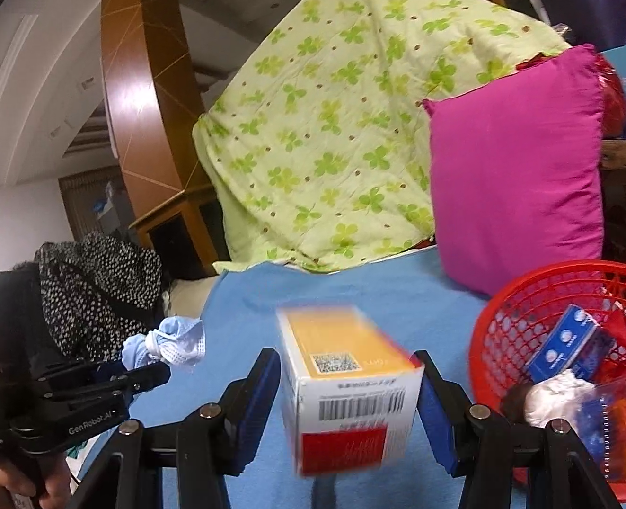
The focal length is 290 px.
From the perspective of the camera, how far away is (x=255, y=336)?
0.647 meters

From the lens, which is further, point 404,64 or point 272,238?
point 272,238

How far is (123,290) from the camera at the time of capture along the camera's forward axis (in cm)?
88.2

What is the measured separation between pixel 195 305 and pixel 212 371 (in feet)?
1.549

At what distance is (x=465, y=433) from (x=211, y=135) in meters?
1.407

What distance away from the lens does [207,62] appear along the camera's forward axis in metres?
2.989

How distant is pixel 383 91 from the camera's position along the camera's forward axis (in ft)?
3.148

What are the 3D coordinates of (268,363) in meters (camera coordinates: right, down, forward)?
(-0.018, 0.042, 0.107)

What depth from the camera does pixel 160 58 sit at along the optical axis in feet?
3.475

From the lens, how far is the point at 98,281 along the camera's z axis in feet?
2.694

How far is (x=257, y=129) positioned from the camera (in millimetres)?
1163

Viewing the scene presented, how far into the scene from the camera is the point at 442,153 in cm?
44.9

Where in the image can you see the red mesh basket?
(549, 274)

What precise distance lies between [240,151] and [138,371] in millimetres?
1161

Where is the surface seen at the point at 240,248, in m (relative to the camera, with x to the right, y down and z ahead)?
(-0.333, -0.031, 1.304)

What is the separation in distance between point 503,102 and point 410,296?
396 mm

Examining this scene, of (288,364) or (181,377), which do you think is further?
(181,377)

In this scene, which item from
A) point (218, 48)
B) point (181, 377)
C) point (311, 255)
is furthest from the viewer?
point (218, 48)
